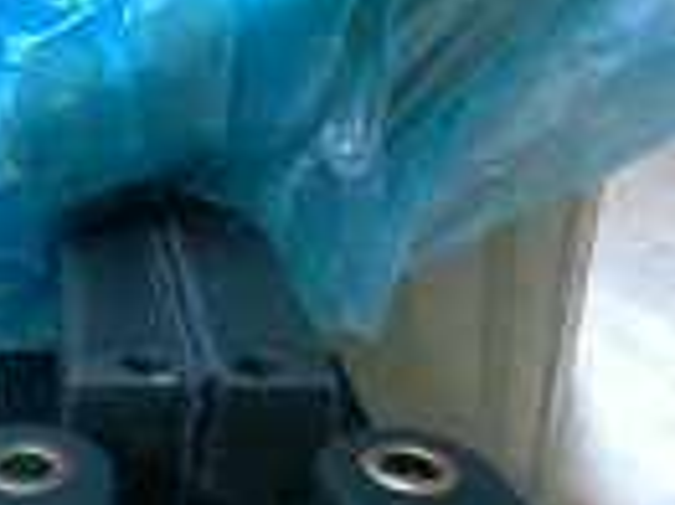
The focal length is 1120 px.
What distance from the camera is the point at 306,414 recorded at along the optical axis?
79 mm

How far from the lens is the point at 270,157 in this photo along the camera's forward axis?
0.105m

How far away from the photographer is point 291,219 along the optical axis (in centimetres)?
11.4

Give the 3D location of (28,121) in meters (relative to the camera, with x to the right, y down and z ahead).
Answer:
(-0.025, -0.011, 0.089)

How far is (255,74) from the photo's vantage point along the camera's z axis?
0.095 metres

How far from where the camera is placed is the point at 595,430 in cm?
27.8

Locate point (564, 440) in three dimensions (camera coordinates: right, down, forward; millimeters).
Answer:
(49, 43, 277)

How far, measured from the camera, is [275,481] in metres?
0.080

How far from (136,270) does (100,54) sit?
0.059 ft

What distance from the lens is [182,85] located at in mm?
92

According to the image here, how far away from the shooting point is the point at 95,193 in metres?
0.096

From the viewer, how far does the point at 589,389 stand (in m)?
0.284

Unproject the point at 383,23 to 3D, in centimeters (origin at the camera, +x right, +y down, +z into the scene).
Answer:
(0.3, -1.9, 9.8)
